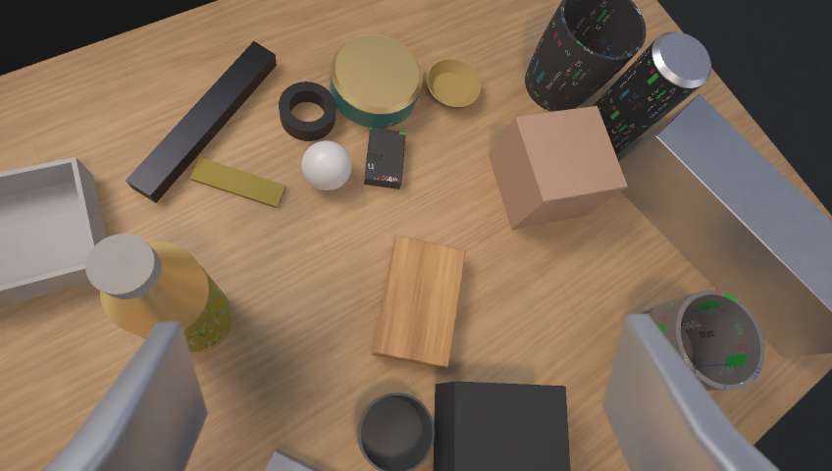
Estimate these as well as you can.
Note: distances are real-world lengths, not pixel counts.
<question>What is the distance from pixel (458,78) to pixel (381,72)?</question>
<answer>about 3.6 in</answer>
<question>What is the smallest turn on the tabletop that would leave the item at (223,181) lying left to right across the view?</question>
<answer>about 16 deg</answer>
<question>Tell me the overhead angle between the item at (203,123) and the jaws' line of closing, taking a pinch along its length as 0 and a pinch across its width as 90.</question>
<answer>about 59 deg</answer>
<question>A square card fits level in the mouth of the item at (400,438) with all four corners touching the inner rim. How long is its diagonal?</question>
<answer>about 2.1 in</answer>
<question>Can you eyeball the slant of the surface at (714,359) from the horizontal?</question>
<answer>about 88 deg</answer>
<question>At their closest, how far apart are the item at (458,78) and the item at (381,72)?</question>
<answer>about 0.3 in</answer>
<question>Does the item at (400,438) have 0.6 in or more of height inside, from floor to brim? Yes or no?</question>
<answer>yes</answer>
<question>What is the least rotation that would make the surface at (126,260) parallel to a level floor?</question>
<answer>about 0 deg</answer>
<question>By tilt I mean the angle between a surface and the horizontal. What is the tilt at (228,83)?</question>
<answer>about 0 deg</answer>
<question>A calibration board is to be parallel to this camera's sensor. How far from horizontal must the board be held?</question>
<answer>about 21 deg</answer>
